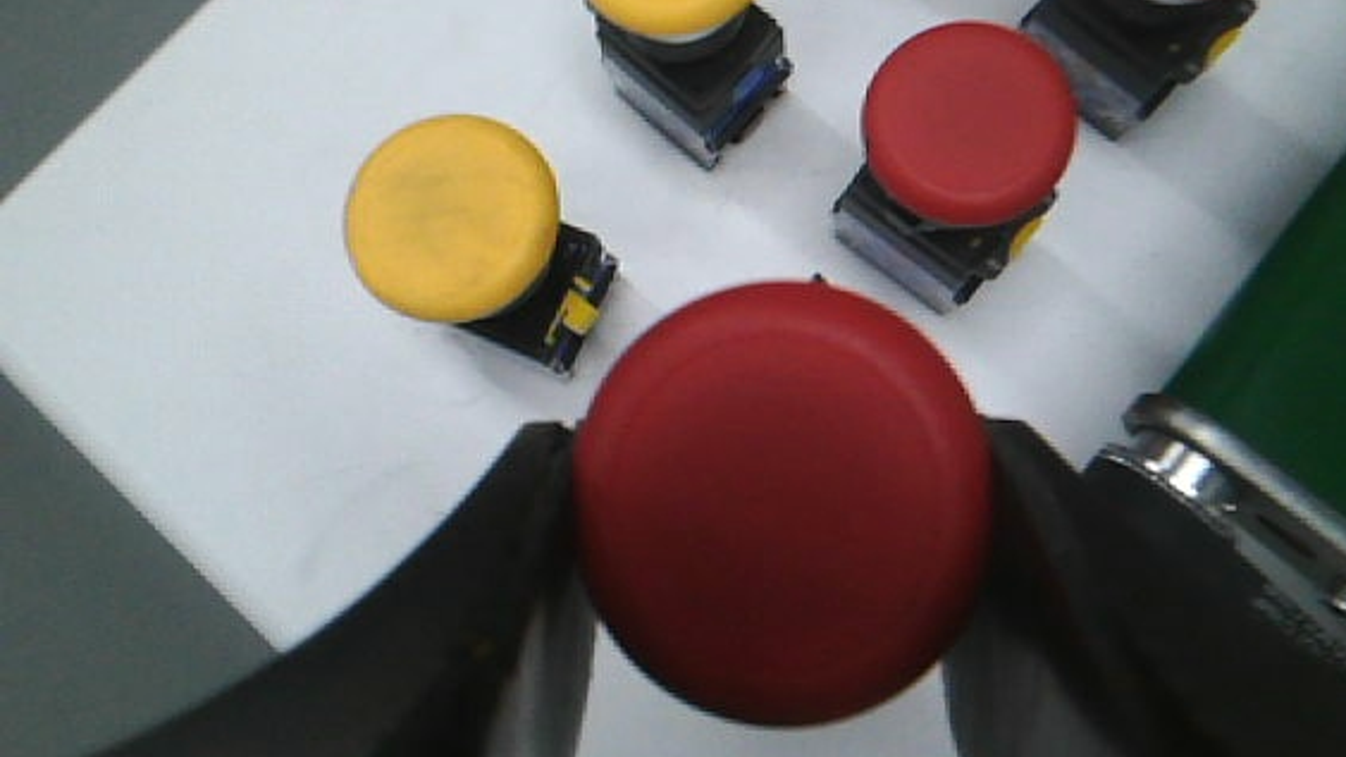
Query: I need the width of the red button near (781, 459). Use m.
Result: 0.038
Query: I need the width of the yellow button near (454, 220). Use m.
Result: 0.037
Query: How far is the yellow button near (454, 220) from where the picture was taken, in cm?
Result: 20.7
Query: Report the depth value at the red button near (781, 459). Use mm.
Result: 106
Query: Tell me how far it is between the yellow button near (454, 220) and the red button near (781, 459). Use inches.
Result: 4.6
